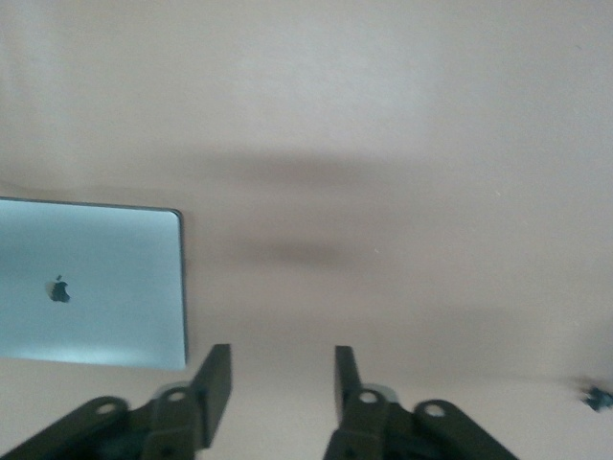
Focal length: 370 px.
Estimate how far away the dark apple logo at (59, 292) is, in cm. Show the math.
True size ≈ 3.0 cm
Opposite edges: (52, 282), (66, 302)
Size in pixels = √((66 − 52)² + (302 − 282)²) = 24 px
Distance = focal length × true size ÷ size in pixels = 370 × 3.0 ÷ 24 = 46.2 cm
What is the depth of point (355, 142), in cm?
39.3
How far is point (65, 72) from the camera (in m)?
0.379
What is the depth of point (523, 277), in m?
0.433
